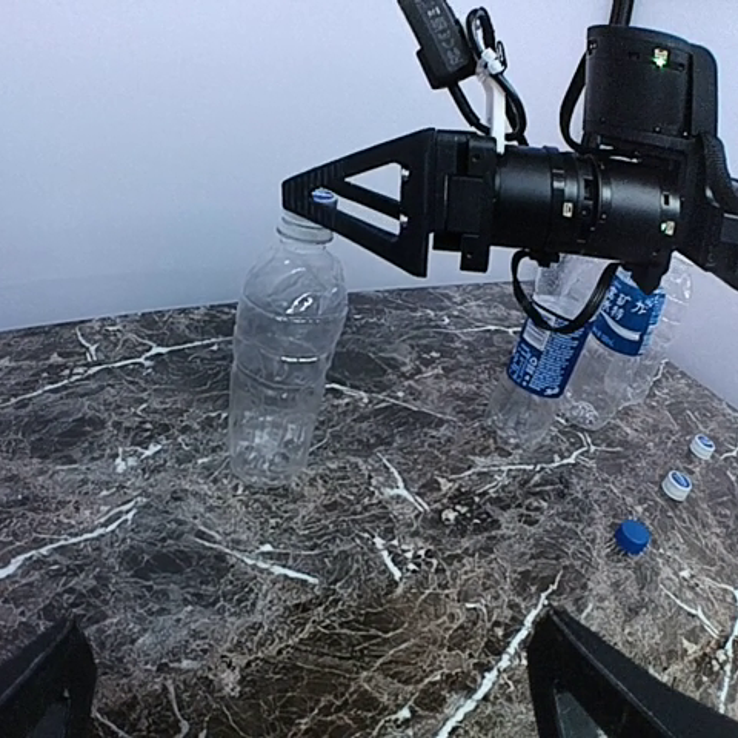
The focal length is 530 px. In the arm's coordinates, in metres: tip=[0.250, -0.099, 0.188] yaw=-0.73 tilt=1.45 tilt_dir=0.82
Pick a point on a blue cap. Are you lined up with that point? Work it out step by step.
Blue cap: pixel (632, 537)
Spot straight below the gripper: below the image
Error right in the image ≈ 0.301 m
Error up in the image ≈ 0.187 m
Image right, in the arm's axes = (cos(yaw), sin(yaw)) = (cos(-0.73), sin(-0.73)) = (0.745, -0.667)
Image up, in the arm's axes = (-sin(yaw), cos(yaw)) = (0.667, 0.745)
Move = error right × image right + error up × image up = 0.301 × (0.745, -0.667) + 0.187 × (0.667, 0.745) = (0.349, -0.061) m
Goal = tip + move = (0.250, -0.099) + (0.349, -0.061) = (0.599, -0.160) m
Distance to move = √(0.349² + (-0.061)²) = 0.354 m
Lined up (within 0.02 m)? 0.354 ≥ 0.02, so no
